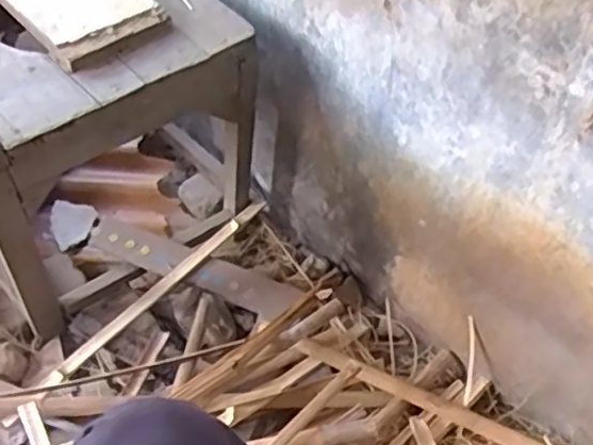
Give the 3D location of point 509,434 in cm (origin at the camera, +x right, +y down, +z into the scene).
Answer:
(32.1, 32.0, 101.1)

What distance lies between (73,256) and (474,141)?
72.3cm

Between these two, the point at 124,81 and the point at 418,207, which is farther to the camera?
the point at 418,207

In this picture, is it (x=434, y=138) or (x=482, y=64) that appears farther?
(x=434, y=138)

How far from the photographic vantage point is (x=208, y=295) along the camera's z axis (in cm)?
114.9

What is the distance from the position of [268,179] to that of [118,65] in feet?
1.439

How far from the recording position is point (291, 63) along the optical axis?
3.440 ft

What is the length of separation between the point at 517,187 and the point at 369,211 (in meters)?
0.292

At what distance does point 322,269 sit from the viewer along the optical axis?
123.5cm

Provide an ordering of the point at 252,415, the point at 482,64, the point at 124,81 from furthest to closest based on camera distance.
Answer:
1. the point at 252,415
2. the point at 124,81
3. the point at 482,64

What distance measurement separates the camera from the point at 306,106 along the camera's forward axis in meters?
1.072

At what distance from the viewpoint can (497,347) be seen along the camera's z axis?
1.034 meters

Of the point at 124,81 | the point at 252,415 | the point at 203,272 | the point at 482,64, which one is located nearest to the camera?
the point at 482,64

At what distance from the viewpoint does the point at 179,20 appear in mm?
978

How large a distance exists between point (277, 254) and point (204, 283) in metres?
0.164

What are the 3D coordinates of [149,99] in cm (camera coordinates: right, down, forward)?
(-18.9, -15.4, 90.9)

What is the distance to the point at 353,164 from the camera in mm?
1062

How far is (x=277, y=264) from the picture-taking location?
1230 millimetres

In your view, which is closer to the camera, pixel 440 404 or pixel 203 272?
pixel 440 404

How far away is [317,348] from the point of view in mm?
1078

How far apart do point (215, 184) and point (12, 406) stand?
544 millimetres

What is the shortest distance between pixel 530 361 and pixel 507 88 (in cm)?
41.6

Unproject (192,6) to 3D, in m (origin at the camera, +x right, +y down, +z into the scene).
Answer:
(-0.146, -0.293, 1.006)
